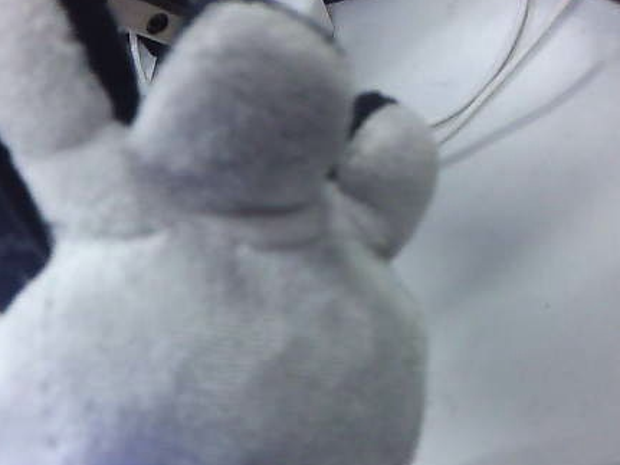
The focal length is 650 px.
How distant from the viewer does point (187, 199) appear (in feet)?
0.213

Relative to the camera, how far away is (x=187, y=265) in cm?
6.6

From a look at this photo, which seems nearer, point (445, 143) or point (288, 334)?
point (288, 334)

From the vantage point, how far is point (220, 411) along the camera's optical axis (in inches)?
2.68

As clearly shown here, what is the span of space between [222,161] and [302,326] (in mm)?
21

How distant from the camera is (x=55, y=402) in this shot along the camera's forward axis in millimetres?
65

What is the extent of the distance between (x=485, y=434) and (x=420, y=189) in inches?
6.44

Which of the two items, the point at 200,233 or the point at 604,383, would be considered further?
the point at 604,383

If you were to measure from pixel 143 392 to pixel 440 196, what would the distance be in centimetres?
20.9

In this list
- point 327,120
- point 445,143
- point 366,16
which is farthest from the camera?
point 366,16

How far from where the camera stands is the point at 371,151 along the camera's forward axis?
79 mm

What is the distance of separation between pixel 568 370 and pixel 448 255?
0.058m

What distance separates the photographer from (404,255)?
0.844 feet

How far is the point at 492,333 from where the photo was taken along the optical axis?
0.774ft

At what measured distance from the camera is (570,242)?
0.787 feet

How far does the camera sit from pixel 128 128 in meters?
0.063

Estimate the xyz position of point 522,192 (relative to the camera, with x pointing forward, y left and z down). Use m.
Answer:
(0.252, -0.080, -0.015)

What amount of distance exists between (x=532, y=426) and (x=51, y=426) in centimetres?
19.0

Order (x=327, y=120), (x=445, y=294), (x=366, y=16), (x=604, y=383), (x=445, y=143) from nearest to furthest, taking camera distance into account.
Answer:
(x=327, y=120), (x=604, y=383), (x=445, y=294), (x=445, y=143), (x=366, y=16)

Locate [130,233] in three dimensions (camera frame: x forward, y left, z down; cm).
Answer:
(6.5, 1.8, 0.0)

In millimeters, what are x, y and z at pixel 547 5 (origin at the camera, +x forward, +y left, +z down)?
(279, -97, -93)

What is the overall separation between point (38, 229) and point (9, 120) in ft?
0.045

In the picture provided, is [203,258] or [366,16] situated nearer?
[203,258]
